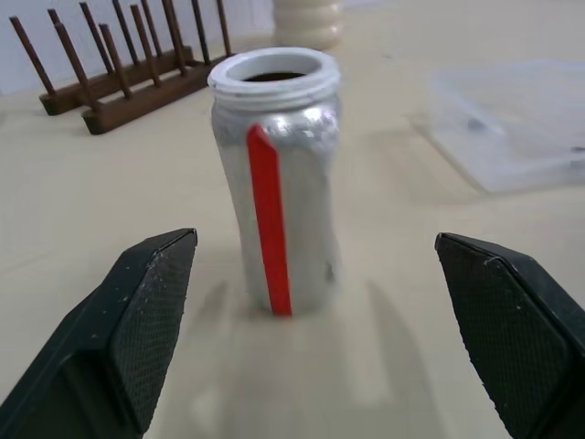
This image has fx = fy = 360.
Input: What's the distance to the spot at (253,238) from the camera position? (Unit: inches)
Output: about 5.0 inches
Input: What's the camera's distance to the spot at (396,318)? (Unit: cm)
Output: about 14.0 centimeters
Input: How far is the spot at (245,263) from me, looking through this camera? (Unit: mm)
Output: about 138 millimeters
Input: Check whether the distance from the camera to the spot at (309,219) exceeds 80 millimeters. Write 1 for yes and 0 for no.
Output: 1
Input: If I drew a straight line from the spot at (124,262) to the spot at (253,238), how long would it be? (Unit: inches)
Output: about 2.2 inches
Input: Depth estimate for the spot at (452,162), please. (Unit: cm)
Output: about 22.5 centimeters
